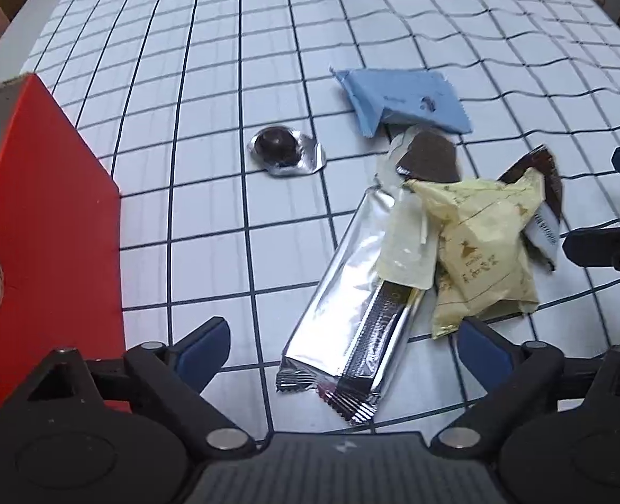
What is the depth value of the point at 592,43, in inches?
Approximately 11 in

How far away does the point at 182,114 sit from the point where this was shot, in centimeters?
Approximately 26 cm

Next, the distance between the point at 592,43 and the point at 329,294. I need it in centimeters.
Approximately 37 cm

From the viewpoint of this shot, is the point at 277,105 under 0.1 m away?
No

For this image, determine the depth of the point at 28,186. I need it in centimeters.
Approximately 14 cm

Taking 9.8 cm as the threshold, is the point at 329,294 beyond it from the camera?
Yes

